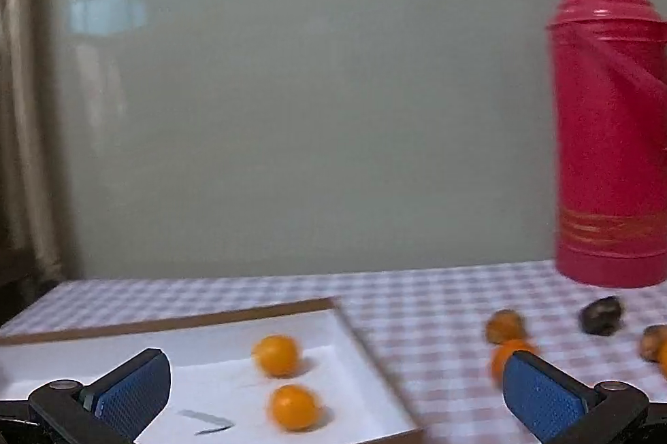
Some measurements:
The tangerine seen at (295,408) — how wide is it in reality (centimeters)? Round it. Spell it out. three centimetres
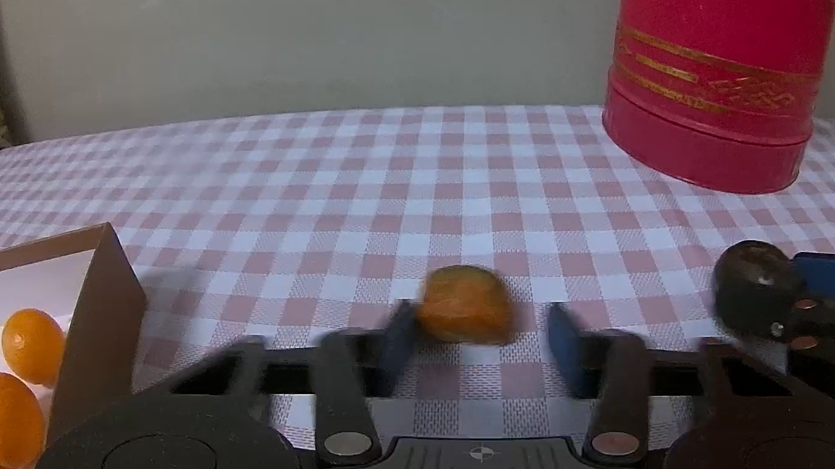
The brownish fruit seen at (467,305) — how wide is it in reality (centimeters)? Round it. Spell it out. three centimetres
